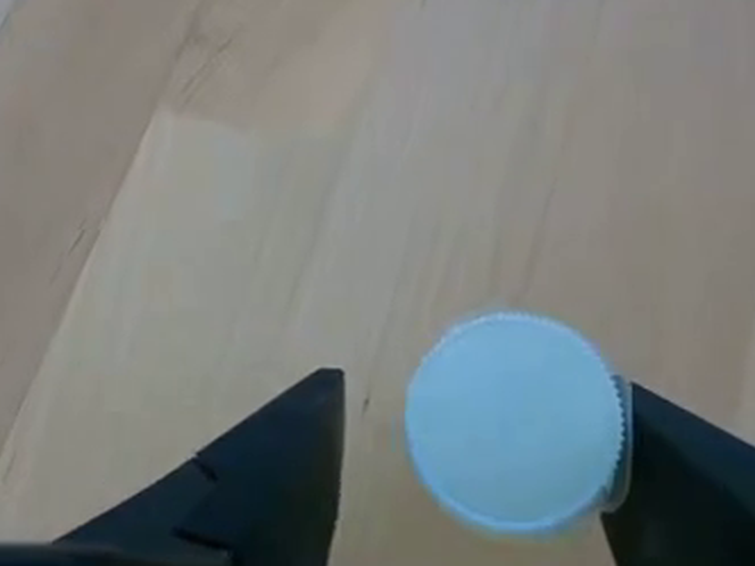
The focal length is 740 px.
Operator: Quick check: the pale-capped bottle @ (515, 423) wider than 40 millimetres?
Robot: No
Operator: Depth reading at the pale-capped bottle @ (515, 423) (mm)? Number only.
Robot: 85
